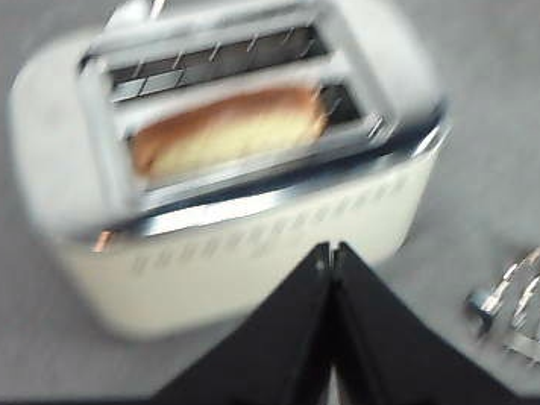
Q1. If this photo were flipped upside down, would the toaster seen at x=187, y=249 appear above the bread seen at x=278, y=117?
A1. yes

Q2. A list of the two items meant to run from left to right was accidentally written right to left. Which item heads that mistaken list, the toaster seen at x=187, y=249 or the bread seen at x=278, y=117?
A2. the bread

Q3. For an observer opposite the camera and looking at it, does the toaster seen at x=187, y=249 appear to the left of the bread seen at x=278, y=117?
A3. no

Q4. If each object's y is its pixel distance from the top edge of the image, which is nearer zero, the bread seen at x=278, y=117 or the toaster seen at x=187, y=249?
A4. the bread

